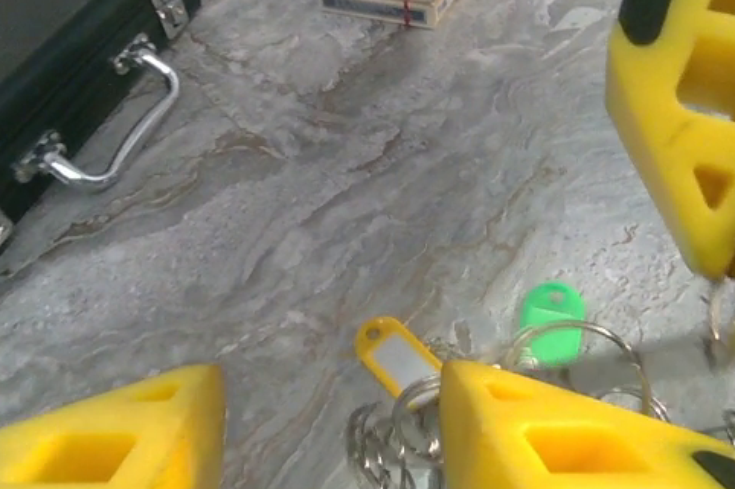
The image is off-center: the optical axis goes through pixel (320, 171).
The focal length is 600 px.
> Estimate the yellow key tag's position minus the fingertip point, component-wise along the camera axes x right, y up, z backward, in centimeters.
2.8, -3.7, -14.5
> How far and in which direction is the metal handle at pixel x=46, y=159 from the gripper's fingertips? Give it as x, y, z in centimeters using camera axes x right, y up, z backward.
-14.9, 4.2, -22.8
